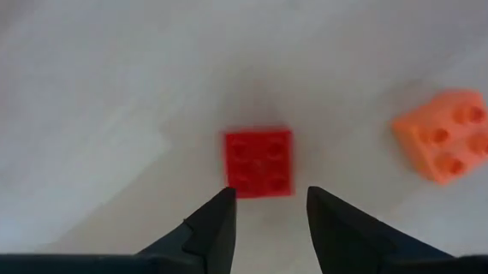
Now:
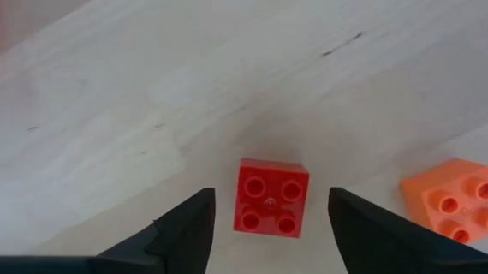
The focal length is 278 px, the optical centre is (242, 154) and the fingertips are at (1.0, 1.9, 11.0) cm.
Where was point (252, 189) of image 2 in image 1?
[237, 156]
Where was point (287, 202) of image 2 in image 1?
[273, 162]
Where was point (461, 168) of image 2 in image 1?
[449, 98]
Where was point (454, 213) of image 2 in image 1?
[447, 144]
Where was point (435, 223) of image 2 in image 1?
[429, 159]
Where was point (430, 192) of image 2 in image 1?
[420, 128]
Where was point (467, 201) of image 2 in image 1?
[458, 130]
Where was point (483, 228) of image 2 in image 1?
[478, 153]
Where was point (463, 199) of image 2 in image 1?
[454, 128]
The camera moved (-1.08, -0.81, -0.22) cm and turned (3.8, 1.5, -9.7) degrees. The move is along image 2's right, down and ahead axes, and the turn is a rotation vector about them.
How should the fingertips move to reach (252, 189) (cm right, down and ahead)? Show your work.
In image 1: (237, 156)
Lens distortion: small
Corrected for the turn = (237, 156) rotated by (-3.8, -1.5, 9.7) degrees = (228, 173)
Parallax in x = 228 - 252 = -24 px
Pixels from centre = 228 - 242 = -14 px
Depth = (focal length * move right - pixels from centre * move ahead) / parallax = (278 * (-1.08) - (-14) * (-0.22)) / (-24) = (-300.24 - 3.08) / (-24) = -303.32 / (-24) = 12.6 cm
Right of the camera = (x - centre x) * depth / focal length = (252 - 242) * 12.6 / 278 = 0.5 cm
Down from the camera = (y - centre y) * depth / focal length = (189 - 154) * 12.6 / 278 = 1.6 cm
Offset = (right, down, depth) - fingertips = (0.5, 1.6, 12.6) - (1.0, 1.9, 11.0) = (-0.5, -0.3, 1.6) cm
If I closed now, would that point be between the fingertips? no
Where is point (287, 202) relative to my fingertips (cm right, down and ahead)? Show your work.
In image 1: (273, 162)
Lens distortion: small
Corrected for the turn = (273, 162) rotated by (-3.8, -1.5, 9.7) degrees = (262, 185)
Parallax in x = 262 - 287 = -25 px
Pixels from centre = 262 - 242 = 20 px
Depth = (focal length * move right - pixels from centre * move ahead) / parallax = (278 * (-1.08) - 20 * (-0.22)) / (-25) = (-300.24 - (-4.4)) / (-25) = -295.84 / (-25) = 11.8 cm
Right of the camera = (x - centre x) * depth / focal length = (287 - 242) * 11.8 / 278 = 1.9 cm
Down from the camera = (y - centre y) * depth / focal length = (202 - 154) * 11.8 / 278 = 2.0 cm
Offset = (right, down, depth) - fingertips = (1.9, 2.0, 11.8) - (1.0, 1.9, 11.0) = (0.9, 0.1, 0.8) cm
If I closed now, would that point be between the fingertips? maybe
